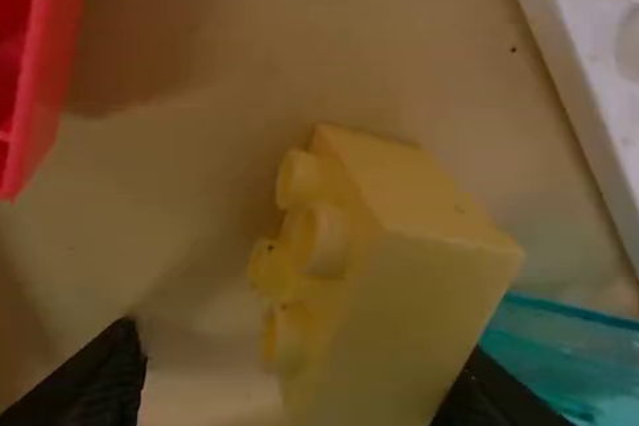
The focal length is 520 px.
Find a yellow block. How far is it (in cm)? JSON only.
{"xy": [396, 271], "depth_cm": 6.0}
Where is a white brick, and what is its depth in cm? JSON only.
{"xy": [621, 58], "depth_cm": 7.2}
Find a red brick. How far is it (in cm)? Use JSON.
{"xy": [41, 32], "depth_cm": 5.1}
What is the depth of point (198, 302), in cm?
9.3
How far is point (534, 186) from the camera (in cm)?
9.2
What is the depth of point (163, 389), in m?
0.100
